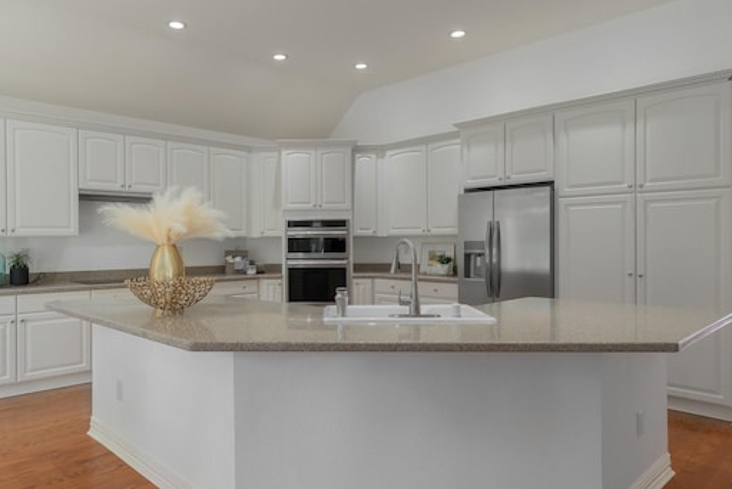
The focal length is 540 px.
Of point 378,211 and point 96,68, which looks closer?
point 96,68

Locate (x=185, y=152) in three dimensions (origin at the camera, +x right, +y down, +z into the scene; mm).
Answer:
(-1834, -930, 5367)

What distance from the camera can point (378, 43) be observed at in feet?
15.5

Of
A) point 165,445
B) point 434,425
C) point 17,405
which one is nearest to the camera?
point 434,425

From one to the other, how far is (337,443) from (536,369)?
827 millimetres

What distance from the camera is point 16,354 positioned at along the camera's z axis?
4030 mm

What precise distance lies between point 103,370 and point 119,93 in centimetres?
290

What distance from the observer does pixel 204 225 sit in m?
2.59

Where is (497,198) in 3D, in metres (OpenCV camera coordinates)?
(1.09, -0.38, 4.60)

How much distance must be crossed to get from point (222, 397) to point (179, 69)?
365 centimetres

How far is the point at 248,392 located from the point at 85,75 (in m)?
3.73

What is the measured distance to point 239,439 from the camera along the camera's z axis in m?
2.08

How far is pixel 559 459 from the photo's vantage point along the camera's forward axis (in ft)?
6.98

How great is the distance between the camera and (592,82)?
458 cm

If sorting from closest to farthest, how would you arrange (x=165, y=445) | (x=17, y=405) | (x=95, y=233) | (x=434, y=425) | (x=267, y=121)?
(x=434, y=425), (x=165, y=445), (x=17, y=405), (x=95, y=233), (x=267, y=121)

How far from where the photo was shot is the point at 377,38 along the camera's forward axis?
15.0 ft

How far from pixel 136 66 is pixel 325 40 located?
65.9 inches

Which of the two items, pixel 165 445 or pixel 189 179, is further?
pixel 189 179

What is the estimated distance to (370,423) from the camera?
2.13m

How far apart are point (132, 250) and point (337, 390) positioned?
3973 mm

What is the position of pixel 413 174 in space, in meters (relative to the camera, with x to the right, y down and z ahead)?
(0.48, -0.72, 5.61)

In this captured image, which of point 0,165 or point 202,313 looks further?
point 0,165

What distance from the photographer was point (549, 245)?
4.31m
